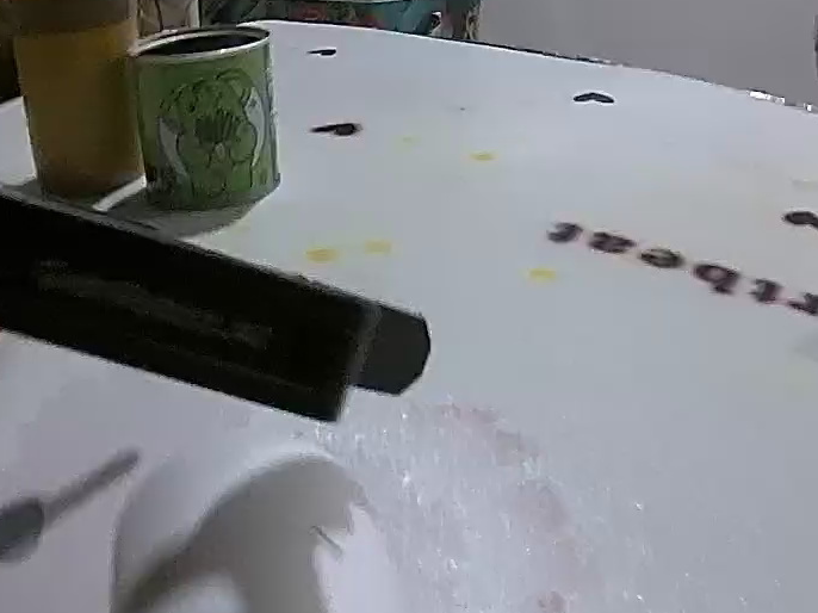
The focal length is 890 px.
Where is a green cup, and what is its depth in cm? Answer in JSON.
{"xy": [204, 87], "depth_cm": 40.3}
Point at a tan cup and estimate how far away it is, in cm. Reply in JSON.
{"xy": [72, 23], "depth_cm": 41.3}
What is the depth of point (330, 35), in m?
0.781
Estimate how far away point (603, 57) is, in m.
1.226
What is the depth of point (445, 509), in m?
0.252
